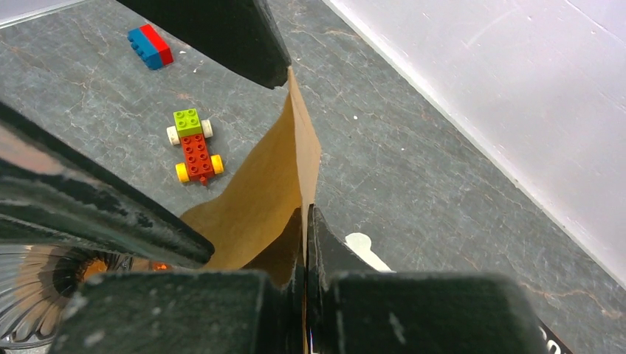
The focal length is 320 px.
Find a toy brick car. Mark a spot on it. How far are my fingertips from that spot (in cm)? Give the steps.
Where the fingertips would meet: pixel (308, 214), depth ≈ 15.0 cm
Toy brick car: pixel (201, 166), depth ≈ 44.6 cm
Forward = object depth - fingertip depth = 44.6 - 15.0 = 29.6 cm
Right of the fingertips ≈ -15.3 cm
Down from the fingertips ≈ -3.3 cm
Distance = √(forward² + right² + down²) = √(29.6² + (-15.3)² + (-3.3)²) = 33.5 cm
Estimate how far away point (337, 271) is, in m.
0.076
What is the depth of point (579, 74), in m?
0.430
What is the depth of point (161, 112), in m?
0.501
